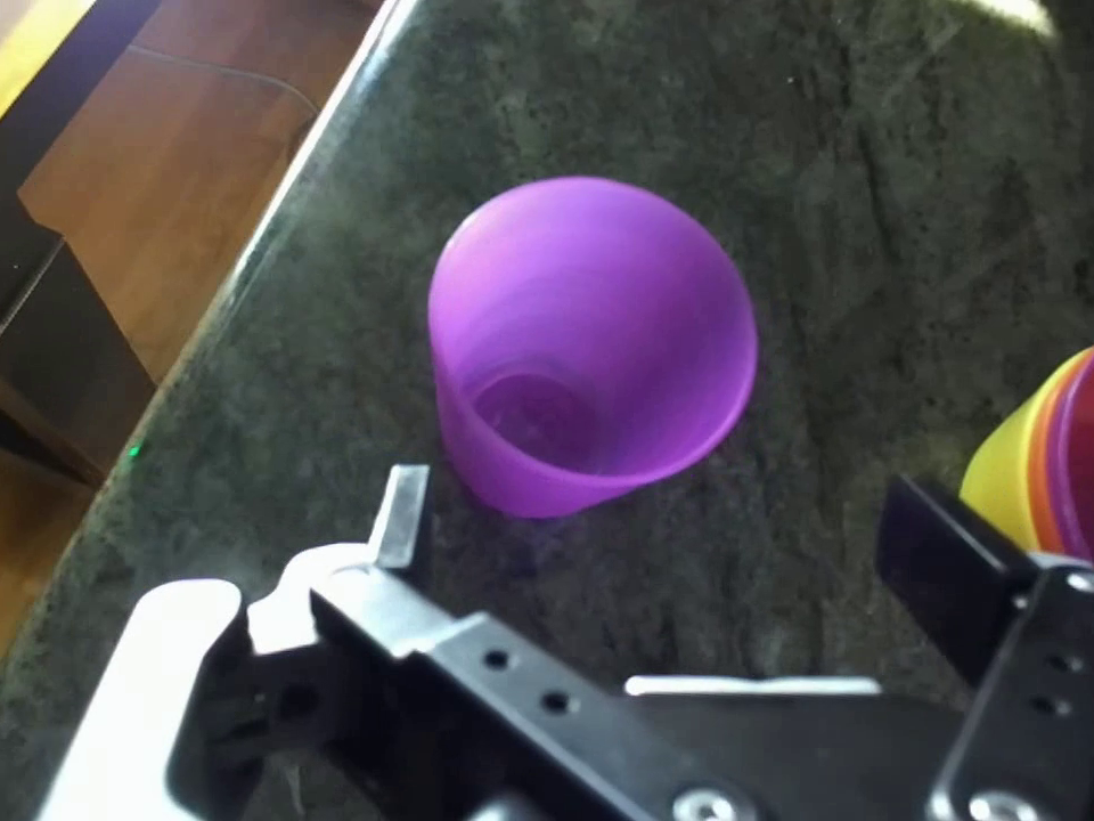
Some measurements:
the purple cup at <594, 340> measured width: 7 centimeters
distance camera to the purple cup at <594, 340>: 25 centimeters
